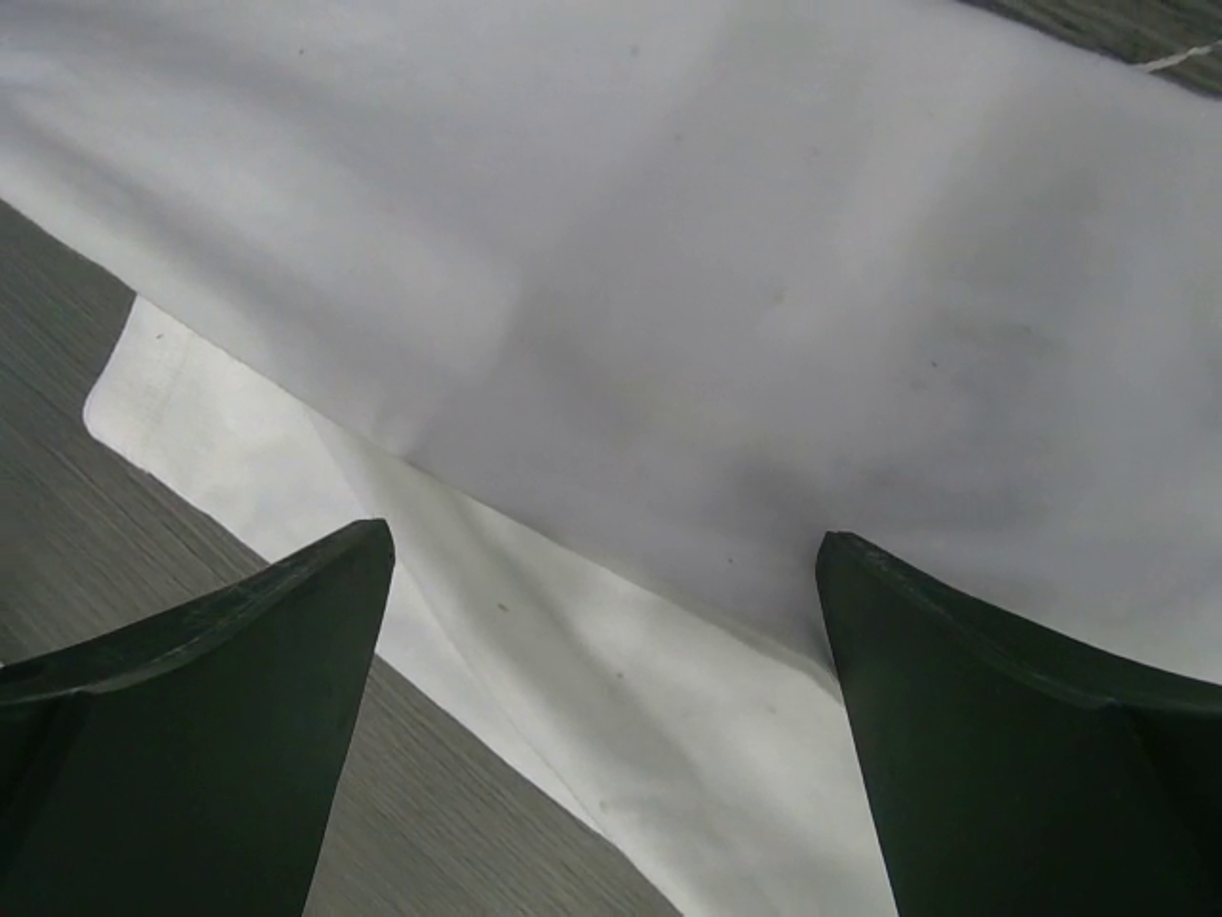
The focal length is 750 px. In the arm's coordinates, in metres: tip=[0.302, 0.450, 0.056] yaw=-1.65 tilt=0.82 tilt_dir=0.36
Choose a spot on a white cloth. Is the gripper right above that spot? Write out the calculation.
White cloth: pixel (694, 744)
Spot straight below the gripper: (644, 522)
Offset right in the picture ≈ 0.009 m
Offset up in the picture ≈ -0.060 m
Picture right, in the arm's axes = (cos(yaw), sin(yaw)) = (cos(-1.65), sin(-1.65)) = (-0.079, -0.997)
Picture up, in the arm's axes = (-sin(yaw), cos(yaw)) = (0.997, -0.079)
Move = offset right × picture right + offset up × picture up = 0.009 × (-0.079, -0.997) + (-0.060) × (0.997, -0.079) = (-0.061, -0.004) m
New position = tip + move = (0.302, 0.450) + (-0.061, -0.004) = (0.241, 0.446) m
Distance to move = √((-0.061)² + (-0.004)²) = 0.061 m
Lined up (within 0.02 m)? 0.061 ≥ 0.02, so no
